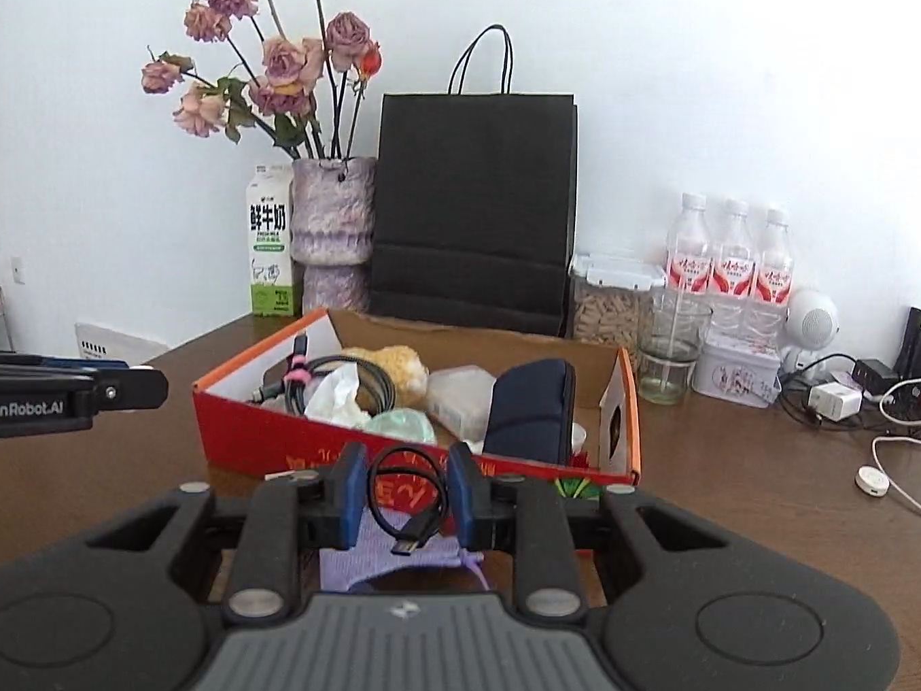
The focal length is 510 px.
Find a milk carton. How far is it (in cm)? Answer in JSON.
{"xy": [275, 290], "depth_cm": 76.2}
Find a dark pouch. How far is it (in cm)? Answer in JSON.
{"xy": [532, 397], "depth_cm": 36.7}
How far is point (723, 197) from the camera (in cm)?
56.0
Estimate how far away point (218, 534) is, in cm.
8.3
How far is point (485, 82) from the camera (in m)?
0.637
